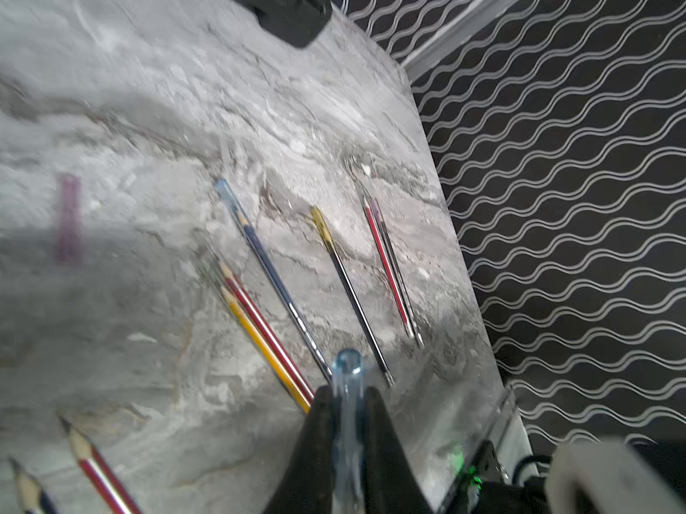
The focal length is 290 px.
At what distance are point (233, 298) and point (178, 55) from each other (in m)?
0.195

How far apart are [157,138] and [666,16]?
744 millimetres

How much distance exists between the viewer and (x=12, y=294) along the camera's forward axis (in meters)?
0.139

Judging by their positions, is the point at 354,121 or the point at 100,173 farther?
the point at 354,121

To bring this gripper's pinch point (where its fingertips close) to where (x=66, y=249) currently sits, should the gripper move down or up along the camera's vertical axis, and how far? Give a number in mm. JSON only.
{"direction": "up", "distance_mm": 50}

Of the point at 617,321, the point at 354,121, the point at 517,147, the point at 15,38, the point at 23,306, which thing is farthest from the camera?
the point at 517,147

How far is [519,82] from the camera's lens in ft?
1.879

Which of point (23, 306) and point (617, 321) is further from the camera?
point (617, 321)

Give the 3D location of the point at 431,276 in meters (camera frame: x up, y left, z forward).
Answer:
(-0.029, -0.146, 0.472)

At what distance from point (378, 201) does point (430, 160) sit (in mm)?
286

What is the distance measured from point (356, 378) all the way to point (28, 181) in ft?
0.633

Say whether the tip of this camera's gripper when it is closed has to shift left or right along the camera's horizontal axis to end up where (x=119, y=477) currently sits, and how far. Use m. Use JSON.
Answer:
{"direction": "left", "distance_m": 0.113}

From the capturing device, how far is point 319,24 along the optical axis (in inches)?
13.05

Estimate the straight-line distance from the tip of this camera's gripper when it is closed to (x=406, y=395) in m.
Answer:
0.272

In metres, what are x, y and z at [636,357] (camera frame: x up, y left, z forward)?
(-0.154, -0.486, 0.470)

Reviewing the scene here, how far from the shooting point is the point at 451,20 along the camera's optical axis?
0.630 meters

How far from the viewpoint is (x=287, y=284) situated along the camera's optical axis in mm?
256

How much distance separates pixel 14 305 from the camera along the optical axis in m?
0.139

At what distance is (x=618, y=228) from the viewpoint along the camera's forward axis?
47.4 centimetres

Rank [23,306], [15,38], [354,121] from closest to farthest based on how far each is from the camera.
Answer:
[23,306], [15,38], [354,121]

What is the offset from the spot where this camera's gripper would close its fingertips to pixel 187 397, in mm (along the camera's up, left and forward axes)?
(-33, 97, 83)

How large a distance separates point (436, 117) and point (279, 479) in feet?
2.418

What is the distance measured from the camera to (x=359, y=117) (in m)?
0.439

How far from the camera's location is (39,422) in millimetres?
136

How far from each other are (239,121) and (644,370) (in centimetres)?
68.7

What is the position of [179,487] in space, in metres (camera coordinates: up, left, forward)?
(-0.119, 0.090, 0.167)

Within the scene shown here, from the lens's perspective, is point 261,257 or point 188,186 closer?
point 188,186
